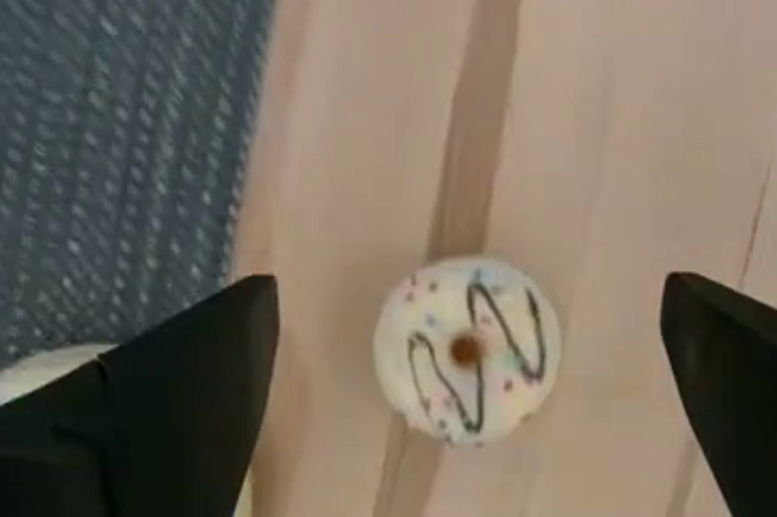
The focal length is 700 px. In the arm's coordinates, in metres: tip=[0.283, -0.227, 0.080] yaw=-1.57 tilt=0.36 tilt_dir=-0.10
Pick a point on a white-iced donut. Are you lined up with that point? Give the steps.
White-iced donut: pixel (465, 339)
Spot straight below the gripper: (440, 262)
Offset right in the picture ≈ 0.006 m
Offset up in the picture ≈ -0.020 m
Picture right, in the arm's axes = (cos(yaw), sin(yaw)) = (cos(-1.57), sin(-1.57)) = (0.001, -1.000)
Picture up, in the arm's axes = (-sin(yaw), cos(yaw)) = (1.000, 0.001)
Move = offset right · picture right + offset up · picture up = 0.006 · (0.001, -1.000) + (-0.020) · (1.000, 0.001) = (-0.020, -0.006) m
Goal = tip + move = (0.283, -0.227) + (-0.020, -0.006) = (0.263, -0.233) m
Length of the move = √((-0.020)² + (-0.006)²) = 0.021 m
Lined up (within 0.02 m)? 0.021 ≥ 0.02, so no
